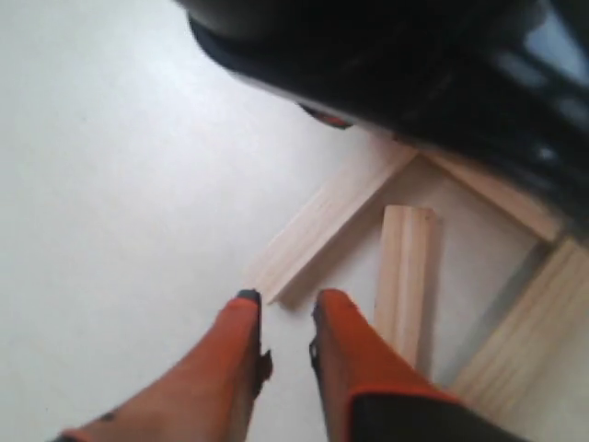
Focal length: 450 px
- tool tip to the stick seen at (x=408, y=227) along axis: 6.2cm
- required lateral move for the stick seen at (x=408, y=227): Right
